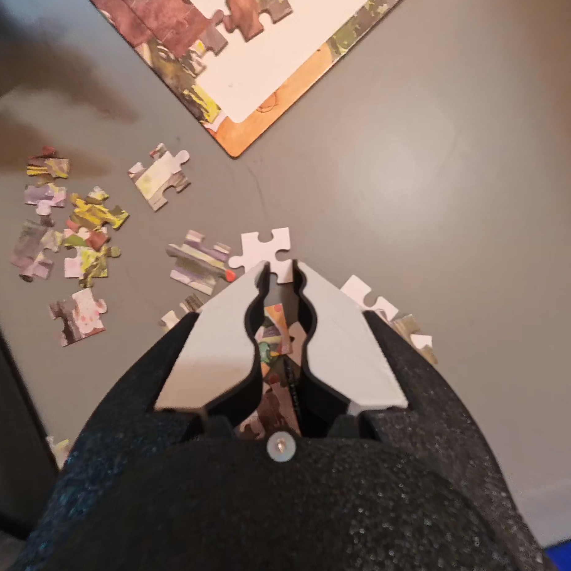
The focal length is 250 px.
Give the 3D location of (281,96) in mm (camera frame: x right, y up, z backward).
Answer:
(-3, 119, -158)

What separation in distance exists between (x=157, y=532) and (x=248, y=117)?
191mm

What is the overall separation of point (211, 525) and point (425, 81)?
217 millimetres

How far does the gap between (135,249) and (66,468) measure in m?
0.144

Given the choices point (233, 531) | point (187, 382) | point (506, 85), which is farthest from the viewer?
point (506, 85)

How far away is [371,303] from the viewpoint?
151mm

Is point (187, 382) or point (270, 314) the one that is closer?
point (187, 382)

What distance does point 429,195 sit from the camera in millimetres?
148

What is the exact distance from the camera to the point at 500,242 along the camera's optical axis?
143 millimetres

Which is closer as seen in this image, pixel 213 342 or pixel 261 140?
pixel 213 342

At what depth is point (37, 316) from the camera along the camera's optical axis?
17.4cm

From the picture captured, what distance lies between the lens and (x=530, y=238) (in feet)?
0.465

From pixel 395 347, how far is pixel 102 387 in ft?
0.621

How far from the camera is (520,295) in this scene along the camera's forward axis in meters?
0.141

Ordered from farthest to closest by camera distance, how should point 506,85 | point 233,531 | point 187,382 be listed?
1. point 506,85
2. point 187,382
3. point 233,531

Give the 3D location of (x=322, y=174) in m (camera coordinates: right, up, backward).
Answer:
(0.023, 0.069, -0.156)

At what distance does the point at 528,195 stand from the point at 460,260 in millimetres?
52

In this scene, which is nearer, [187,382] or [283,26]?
[187,382]

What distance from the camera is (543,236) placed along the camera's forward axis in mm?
141

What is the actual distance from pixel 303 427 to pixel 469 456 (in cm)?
11.4

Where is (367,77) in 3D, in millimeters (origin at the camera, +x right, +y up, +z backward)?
(50, 128, -154)

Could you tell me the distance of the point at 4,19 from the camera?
180 millimetres

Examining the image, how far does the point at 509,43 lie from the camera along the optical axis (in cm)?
14.5
